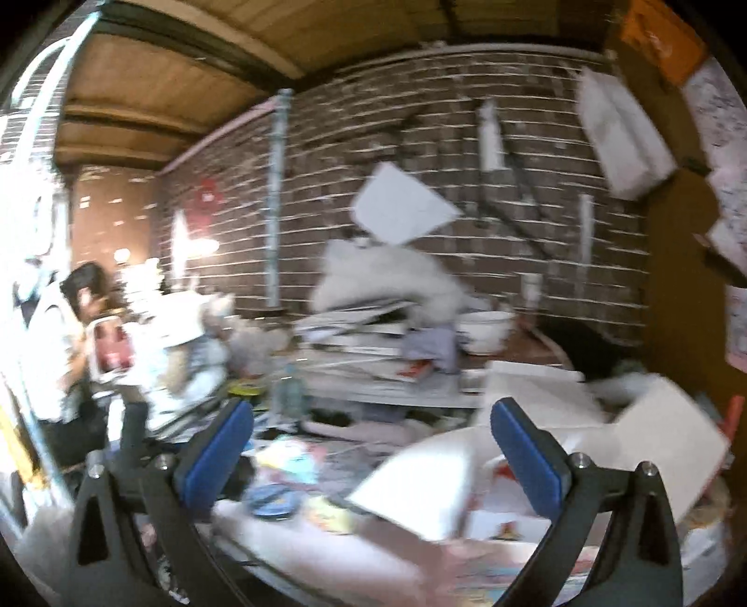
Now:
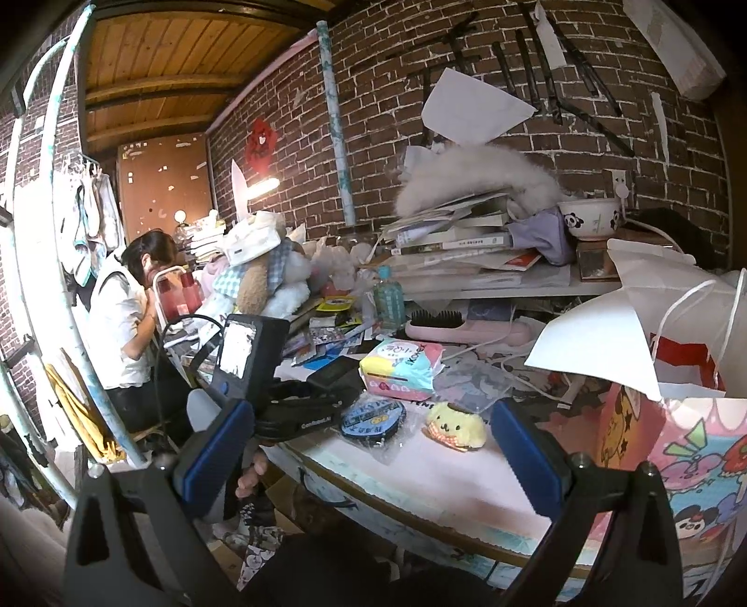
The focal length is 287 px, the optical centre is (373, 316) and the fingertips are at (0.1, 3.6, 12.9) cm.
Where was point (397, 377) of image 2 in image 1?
[287, 471]
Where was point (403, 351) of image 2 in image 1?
[293, 450]
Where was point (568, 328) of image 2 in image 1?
[401, 468]
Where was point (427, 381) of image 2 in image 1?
[310, 477]
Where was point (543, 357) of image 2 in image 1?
[368, 495]
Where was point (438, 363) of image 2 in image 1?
[322, 463]
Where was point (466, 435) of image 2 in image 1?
[336, 524]
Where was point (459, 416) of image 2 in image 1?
[332, 509]
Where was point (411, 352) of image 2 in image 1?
[300, 452]
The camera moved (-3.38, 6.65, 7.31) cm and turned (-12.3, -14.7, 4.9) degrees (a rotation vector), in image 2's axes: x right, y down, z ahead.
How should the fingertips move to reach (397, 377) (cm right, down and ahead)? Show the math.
In image 1: (287, 471)
Lens distortion: too large to triangulate
Depth ~ 30.3 cm
Right of the camera ~ 2.6 cm
Down from the camera ~ 6.6 cm
From the fingertips = (right, down, depth) - fingertips = (2.6, 6.6, 30.3) - (0.1, 3.6, 12.9) = (2.5, 3.0, 17.4) cm
If I closed now, would that point be between the fingertips? no
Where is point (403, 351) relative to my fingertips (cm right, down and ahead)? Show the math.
In image 1: (293, 450)
Lens distortion: too large to triangulate
Depth ~ 32.4 cm
Right of the camera = (x - centre x) * depth / focal length = (403 - 373) * 32.4 / 287 = 3.4 cm
Down from the camera = (y - centre y) * depth / focal length = (351 - 316) * 32.4 / 287 = 4.0 cm
From the fingertips = (right, down, depth) - fingertips = (3.4, 4.0, 32.4) - (0.1, 3.6, 12.9) = (3.3, 0.4, 19.5) cm
If I closed now, would that point be between the fingertips? no
